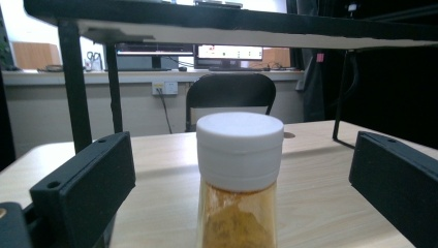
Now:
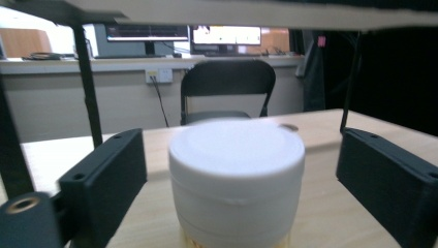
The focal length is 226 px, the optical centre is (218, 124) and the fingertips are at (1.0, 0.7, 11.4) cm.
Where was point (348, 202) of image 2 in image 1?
[335, 193]
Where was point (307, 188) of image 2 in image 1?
[299, 183]
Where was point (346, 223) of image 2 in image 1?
[330, 208]
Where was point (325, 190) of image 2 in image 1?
[315, 185]
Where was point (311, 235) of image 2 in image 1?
[299, 216]
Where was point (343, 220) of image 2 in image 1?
[328, 206]
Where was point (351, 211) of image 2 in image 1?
[336, 200]
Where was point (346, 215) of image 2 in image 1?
[331, 203]
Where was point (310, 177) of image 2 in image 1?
[302, 174]
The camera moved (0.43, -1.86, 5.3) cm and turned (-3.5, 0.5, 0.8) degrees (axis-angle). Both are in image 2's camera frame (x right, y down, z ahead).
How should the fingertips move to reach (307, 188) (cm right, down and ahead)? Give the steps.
In image 1: (299, 183)
Lens distortion: small
With the camera's turn undone = (299, 183) rotated by (3.5, -0.5, -0.8) degrees = (296, 167)
Parallax in y = 167 - 188 = -21 px
Pixels from centre = 167 - 124 = 43 px
Depth = (focal length * move down - pixels from centre * move ahead) / parallax = (226 * (-1.86) - 43 * 5.3) / (-21) = (-420.36 - 227.9) / (-21) = -648.26 / (-21) = 30.9 cm
Right of the camera: about 12.2 cm
Down from the camera: about 8.9 cm
From the fingertips = (right, down, depth) - fingertips = (12.2, 8.9, 30.9) - (1.0, 0.7, 11.4) = (11.2, 8.2, 19.5) cm
Between the fingers? no
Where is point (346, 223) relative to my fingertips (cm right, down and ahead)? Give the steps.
In image 1: (330, 208)
Lens distortion: small
With the camera's turn undone = (330, 208) rotated by (3.5, -0.5, -0.8) degrees = (326, 191)
Parallax in y = 191 - 223 = -32 px
Pixels from centre = 191 - 124 = 67 px
Depth = (focal length * move down - pixels from centre * move ahead) / parallax = (226 * (-1.86) - 67 * 5.3) / (-32) = (-420.36 - 355.1) / (-32) = -775.46 / (-32) = 24.2 cm
Right of the camera: about 13.9 cm
Down from the camera: about 10.8 cm
From the fingertips = (right, down, depth) - fingertips = (13.9, 10.8, 24.2) - (1.0, 0.7, 11.4) = (12.9, 10.1, 12.8) cm
Between the fingers? no
